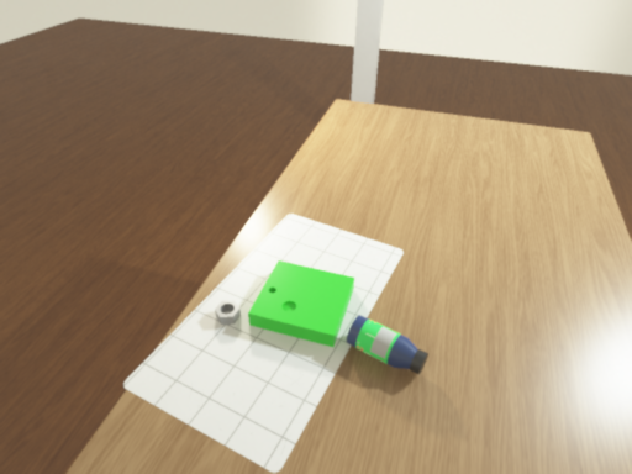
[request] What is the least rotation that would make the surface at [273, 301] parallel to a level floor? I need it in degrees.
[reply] 0
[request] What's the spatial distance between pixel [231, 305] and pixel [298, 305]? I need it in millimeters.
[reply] 101
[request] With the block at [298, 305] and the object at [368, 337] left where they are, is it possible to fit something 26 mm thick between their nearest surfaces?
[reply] No.
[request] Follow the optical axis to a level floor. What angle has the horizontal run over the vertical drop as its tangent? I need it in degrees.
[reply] 51
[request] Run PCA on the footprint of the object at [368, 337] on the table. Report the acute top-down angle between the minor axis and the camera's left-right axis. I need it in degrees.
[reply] 58
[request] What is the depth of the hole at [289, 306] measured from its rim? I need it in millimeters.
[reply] 6
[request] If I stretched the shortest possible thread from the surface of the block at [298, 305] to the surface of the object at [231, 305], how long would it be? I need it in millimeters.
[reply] 19
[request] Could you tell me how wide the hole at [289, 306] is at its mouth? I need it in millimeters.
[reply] 21
